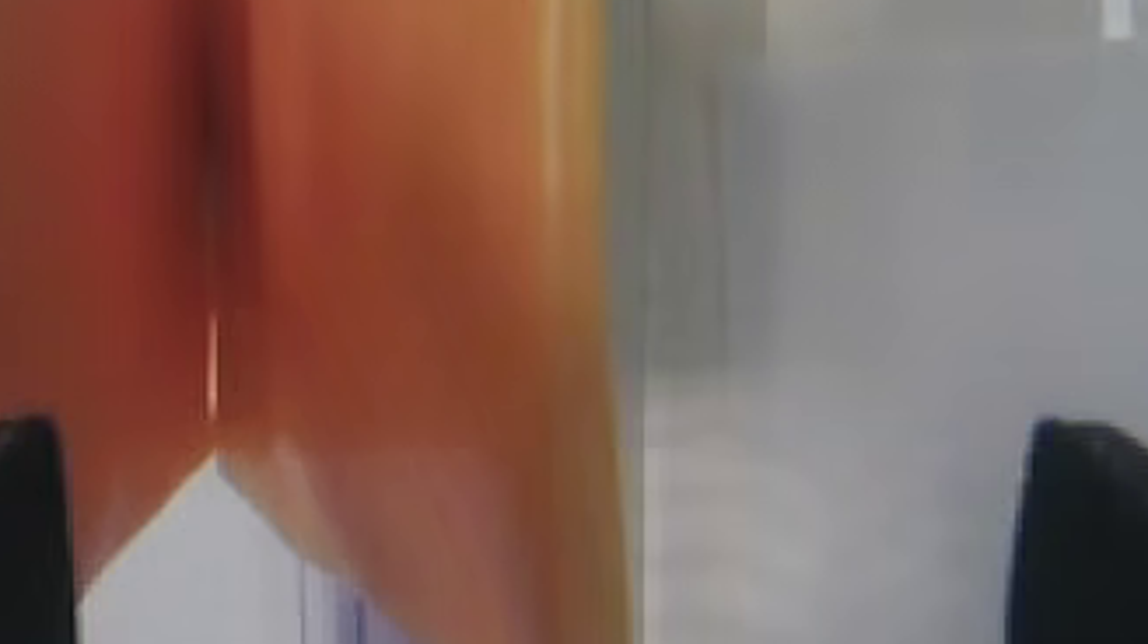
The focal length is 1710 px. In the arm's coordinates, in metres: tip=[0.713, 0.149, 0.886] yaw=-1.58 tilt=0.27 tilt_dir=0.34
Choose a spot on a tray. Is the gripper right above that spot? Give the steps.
Tray: pixel (1079, 208)
Where the gripper would land: (551, 431)
Error right in the picture ~ 0.059 m
Error up in the picture ~ 0.003 m
Picture right, in the arm's axes = (cos(yaw), sin(yaw)) = (cos(-1.58), sin(-1.58)) = (-0.009, -1.000)
Picture up, in the arm's axes = (-sin(yaw), cos(yaw)) = (1.000, -0.009)
Move = error right * picture right + error up * picture up = 0.059 * (-0.009, -1.000) + 0.003 * (1.000, -0.009) = (0.002, -0.059) m
New position = tip + move = (0.713, 0.149) + (0.002, -0.059) = (0.715, 0.090) m
Length of the move = sqrt(0.002**2 + (-0.059)**2) = 0.059 m
Lined up (within 0.02 m)? 0.059 >= 0.02, so no
